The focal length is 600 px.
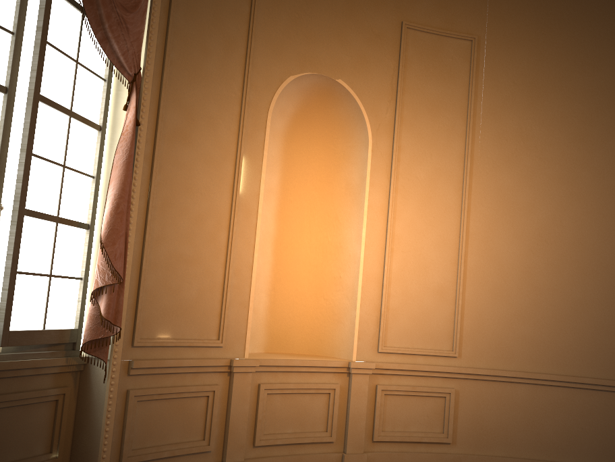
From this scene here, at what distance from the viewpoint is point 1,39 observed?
10.7ft

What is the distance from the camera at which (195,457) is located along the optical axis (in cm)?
405

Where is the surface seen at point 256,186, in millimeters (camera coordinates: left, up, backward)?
(372, 324, -4453)

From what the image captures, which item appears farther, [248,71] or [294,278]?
[294,278]

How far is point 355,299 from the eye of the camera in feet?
15.9

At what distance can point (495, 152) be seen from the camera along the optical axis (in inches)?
204

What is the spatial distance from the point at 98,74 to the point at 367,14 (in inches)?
92.1

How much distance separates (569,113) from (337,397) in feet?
10.4

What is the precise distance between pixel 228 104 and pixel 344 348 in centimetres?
212

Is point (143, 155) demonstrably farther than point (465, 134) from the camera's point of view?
No

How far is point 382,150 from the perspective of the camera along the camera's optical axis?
5.00 meters

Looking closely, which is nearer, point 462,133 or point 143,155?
point 143,155

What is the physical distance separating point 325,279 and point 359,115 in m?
1.41

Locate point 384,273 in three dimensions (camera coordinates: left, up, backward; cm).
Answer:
(-64, -35, -489)

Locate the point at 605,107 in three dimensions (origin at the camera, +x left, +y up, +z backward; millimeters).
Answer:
(-2598, 1082, -5112)

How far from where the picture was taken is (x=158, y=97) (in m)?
3.92

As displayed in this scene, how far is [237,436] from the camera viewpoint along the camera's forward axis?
4204 mm

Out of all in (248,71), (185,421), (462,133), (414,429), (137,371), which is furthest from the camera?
(462,133)

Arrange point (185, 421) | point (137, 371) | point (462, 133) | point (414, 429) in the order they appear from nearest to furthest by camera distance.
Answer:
point (137, 371) → point (185, 421) → point (414, 429) → point (462, 133)

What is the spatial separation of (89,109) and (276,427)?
2.55m

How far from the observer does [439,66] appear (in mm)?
5216

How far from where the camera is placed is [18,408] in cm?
336

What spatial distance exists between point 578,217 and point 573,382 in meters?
1.41
